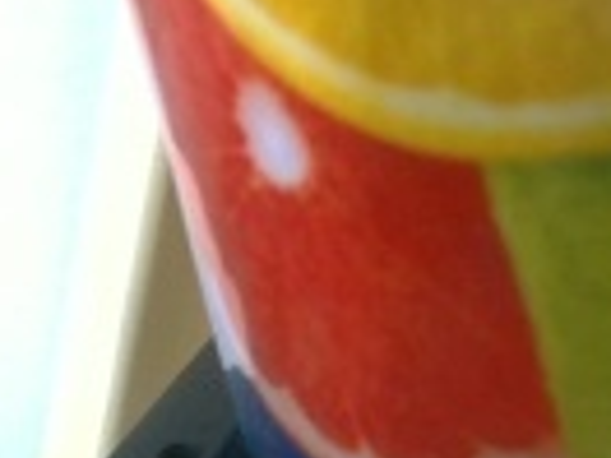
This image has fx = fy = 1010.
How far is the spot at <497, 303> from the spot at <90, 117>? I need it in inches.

Around 10.6 inches.

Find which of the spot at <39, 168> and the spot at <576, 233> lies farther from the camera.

The spot at <39, 168>.

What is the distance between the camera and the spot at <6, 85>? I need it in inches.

Around 12.4 inches.

